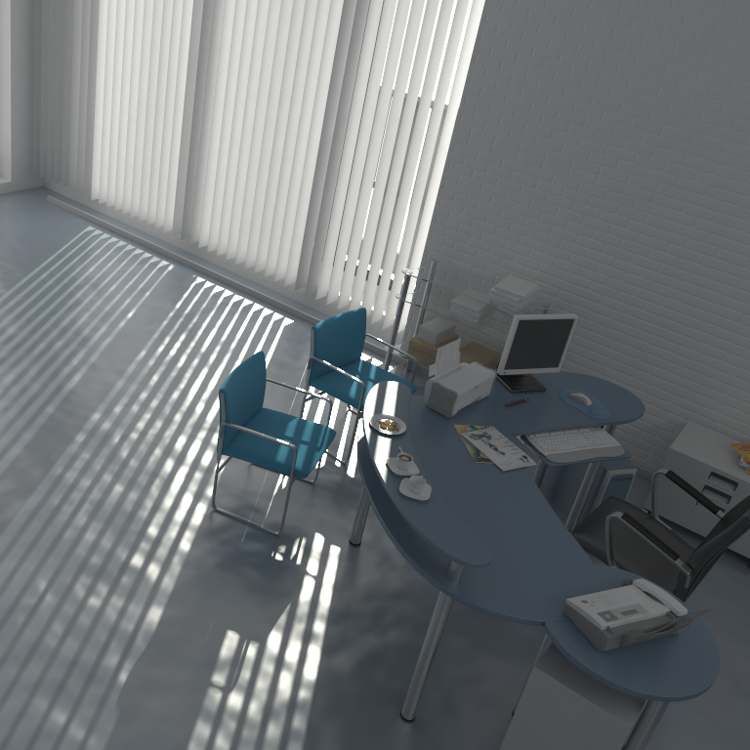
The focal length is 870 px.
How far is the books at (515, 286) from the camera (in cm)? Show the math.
Edges: (491, 289), (538, 288)
Real size ~ 28.7 cm
Size in the image = sqrt((538 - 491)**2 + (289 - 288)**2) = 47 px
Distance = focal length * real size / size in the image = 870 * 28.7 / 47 = 531.3 cm
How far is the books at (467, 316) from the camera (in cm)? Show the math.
Edges: (449, 311), (486, 314)
Real size ~ 23.4 cm
Size in the image = sqrt((486 - 449)**2 + (314 - 311)**2) = 37 px
Distance = focal length * real size / size in the image = 870 * 23.4 / 37 = 550.2 cm
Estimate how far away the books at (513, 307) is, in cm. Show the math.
Edges: (489, 303), (531, 305)
Real size ~ 25.8 cm
Size in the image = sqrt((531 - 489)**2 + (305 - 303)**2) = 42 px
Distance = focal length * real size / size in the image = 870 * 25.8 / 42 = 534.4 cm
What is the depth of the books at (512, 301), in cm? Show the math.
Edges: (490, 300), (534, 299)
Real size ~ 26.8 cm
Size in the image = sqrt((534 - 490)**2 + (300 - 299)**2) = 44 px
Distance = focal length * real size / size in the image = 870 * 26.8 / 44 = 529.9 cm
